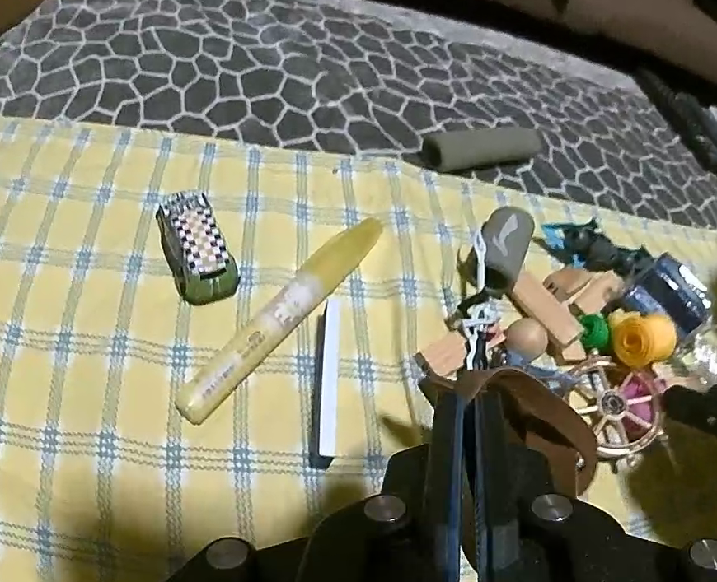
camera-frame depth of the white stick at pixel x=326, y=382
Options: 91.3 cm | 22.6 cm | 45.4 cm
22.6 cm
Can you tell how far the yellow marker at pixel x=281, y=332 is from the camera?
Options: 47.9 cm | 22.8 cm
22.8 cm
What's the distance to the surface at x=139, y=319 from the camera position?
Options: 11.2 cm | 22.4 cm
22.4 cm
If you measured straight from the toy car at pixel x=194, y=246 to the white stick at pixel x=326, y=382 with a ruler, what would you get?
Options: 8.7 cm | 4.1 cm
8.7 cm
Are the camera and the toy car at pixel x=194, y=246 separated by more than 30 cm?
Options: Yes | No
No
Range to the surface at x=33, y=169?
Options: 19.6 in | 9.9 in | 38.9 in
9.9 in
